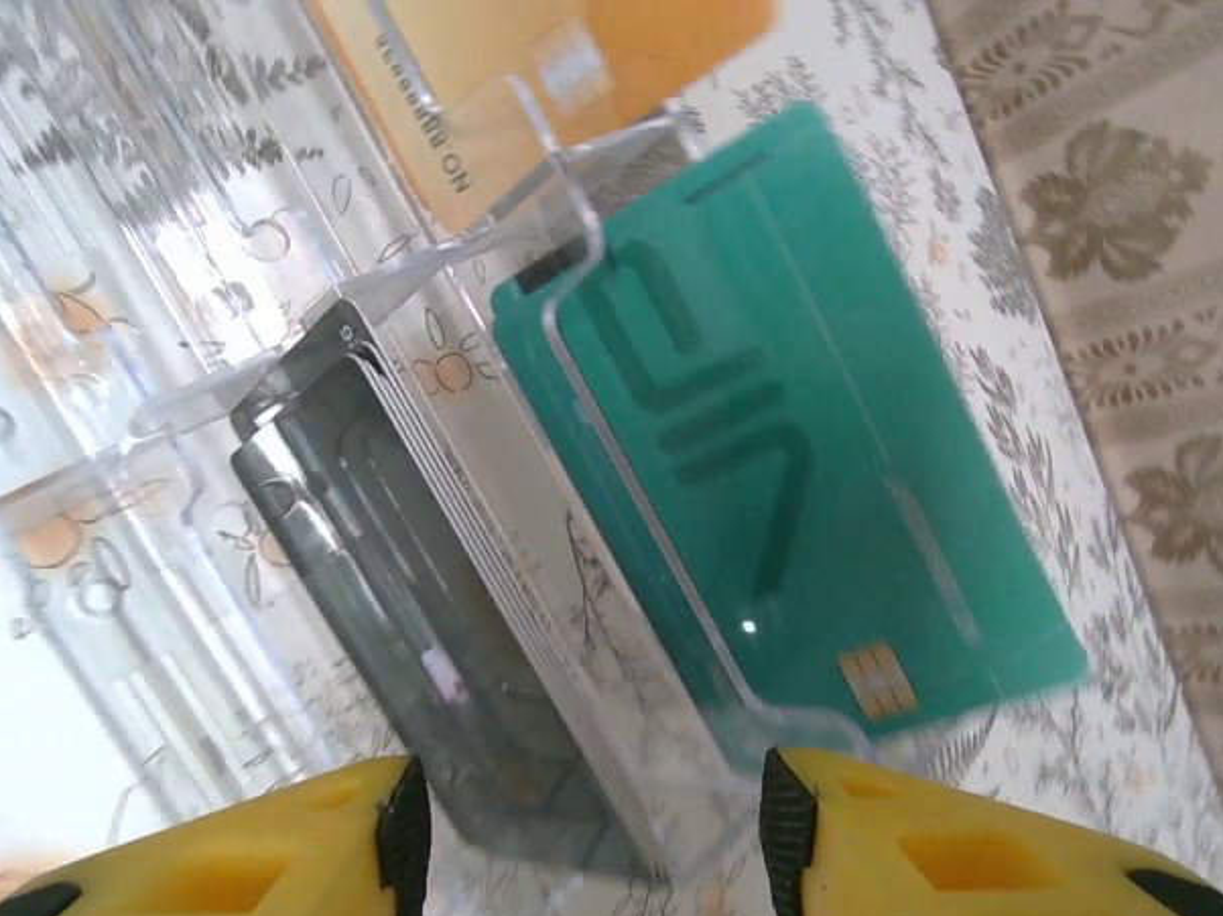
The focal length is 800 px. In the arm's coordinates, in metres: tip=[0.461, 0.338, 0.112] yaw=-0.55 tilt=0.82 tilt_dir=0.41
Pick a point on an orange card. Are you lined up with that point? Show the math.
Orange card: pixel (543, 72)
Spot straight below the gripper: (371, 732)
Gap right in the picture ~ -0.011 m, after correcting for the viewing angle (in raw pixels, the point is right of the landing spot)
Gap up in the picture ~ 0.088 m
Picture right, in the arm's axes = (cos(yaw), sin(yaw)) = (cos(-0.55), sin(-0.55)) = (0.853, -0.523)
Picture up, in the arm's axes = (-sin(yaw), cos(yaw)) = (0.523, 0.853)
Move = gap right * picture right + gap up * picture up = -0.011 * (0.853, -0.523) + 0.088 * (0.523, 0.853) = (0.037, 0.081) m
New position = tip + move = (0.461, 0.338) + (0.037, 0.081) = (0.498, 0.419) m
Distance to move = sqrt(0.037**2 + 0.081**2) = 0.089 m
Lined up (within 0.02 m)? 0.089 >= 0.02, so no
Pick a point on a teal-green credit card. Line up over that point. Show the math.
Teal-green credit card: pixel (807, 386)
Spot straight below the gripper: (371, 732)
Gap right in the picture ~ 0.027 m
Gap up in the picture ~ 0.051 m
Picture right, in the arm's axes = (cos(yaw), sin(yaw)) = (cos(-0.55), sin(-0.55)) = (0.853, -0.523)
Picture up, in the arm's axes = (-sin(yaw), cos(yaw)) = (0.523, 0.853)
Move = gap right * picture right + gap up * picture up = 0.027 * (0.853, -0.523) + 0.051 * (0.523, 0.853) = (0.050, 0.029) m
New position = tip + move = (0.461, 0.338) + (0.050, 0.029) = (0.511, 0.367) m
Distance to move = sqrt(0.050**2 + 0.029**2) = 0.058 m
Lined up already (within 0.02 m)? 0.058 >= 0.02, so no
